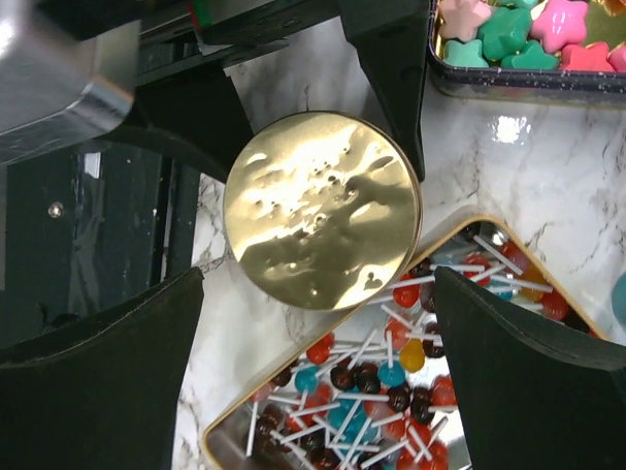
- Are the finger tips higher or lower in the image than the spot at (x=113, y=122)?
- lower
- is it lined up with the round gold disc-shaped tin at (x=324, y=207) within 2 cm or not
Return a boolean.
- true
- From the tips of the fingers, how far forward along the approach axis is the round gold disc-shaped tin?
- 2.9 cm
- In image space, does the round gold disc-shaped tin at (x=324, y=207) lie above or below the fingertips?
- above
